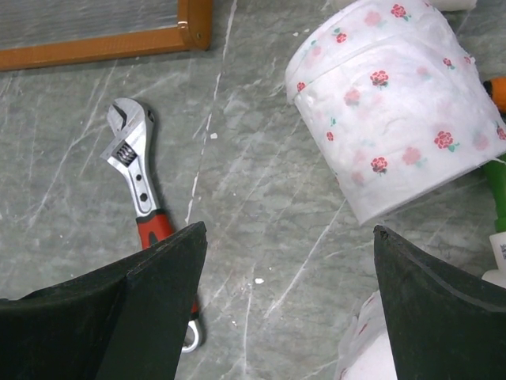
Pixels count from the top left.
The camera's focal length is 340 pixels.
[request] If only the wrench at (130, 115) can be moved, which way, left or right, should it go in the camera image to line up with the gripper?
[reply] right
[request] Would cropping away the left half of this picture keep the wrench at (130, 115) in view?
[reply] no
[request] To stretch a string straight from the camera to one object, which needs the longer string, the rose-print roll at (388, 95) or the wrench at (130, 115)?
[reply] the wrench
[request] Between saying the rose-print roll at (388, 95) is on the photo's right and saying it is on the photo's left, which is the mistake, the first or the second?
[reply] the second
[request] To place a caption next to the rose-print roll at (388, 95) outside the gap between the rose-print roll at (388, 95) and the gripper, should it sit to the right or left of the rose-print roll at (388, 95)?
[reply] right
